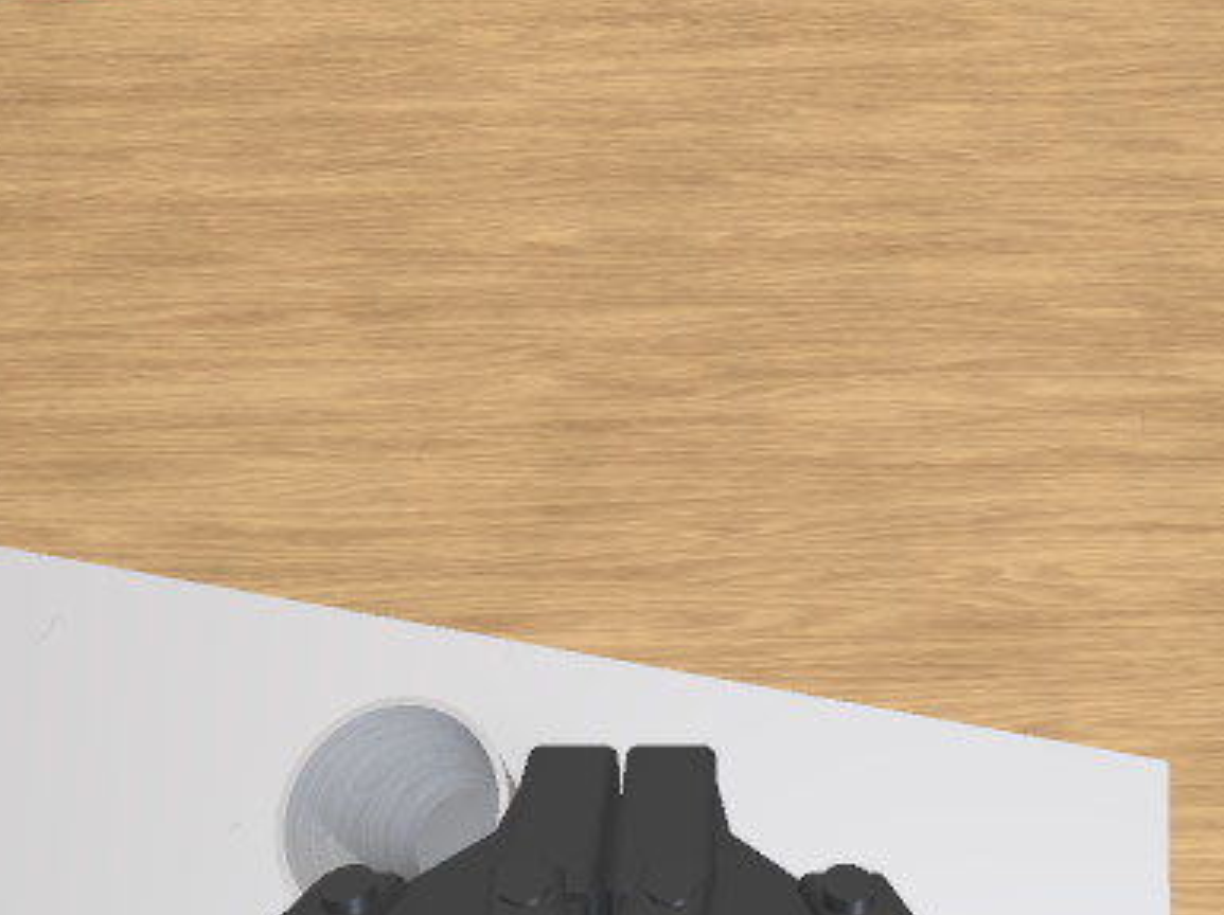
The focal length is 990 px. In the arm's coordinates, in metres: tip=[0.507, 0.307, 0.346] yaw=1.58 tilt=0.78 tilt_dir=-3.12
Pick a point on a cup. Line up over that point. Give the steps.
Cup: at (389, 792)
Going straight down, the gripper lands at: (701, 907)
Error right in the picture ≈ -0.116 m
Error up in the picture ≈ 0.038 m
Picture right, in the arm's axes = (cos(yaw), sin(yaw)) = (cos(1.58), sin(1.58)) = (-0.009, 1.000)
Picture up, in the arm's axes = (-sin(yaw), cos(yaw)) = (-1.000, -0.009)
Move = error right * picture right + error up * picture up = -0.116 * (-0.009, 1.000) + 0.038 * (-1.000, -0.009) = (-0.037, -0.116) m
Goal = tip + move = (0.507, 0.307) + (-0.037, -0.116) = (0.470, 0.191) m
Length of the move = sqrt((-0.037)^2 + (-0.116)^2) = 0.122 m
Lined up before the move (within 0.02 m)? 0.122 >= 0.02, so no
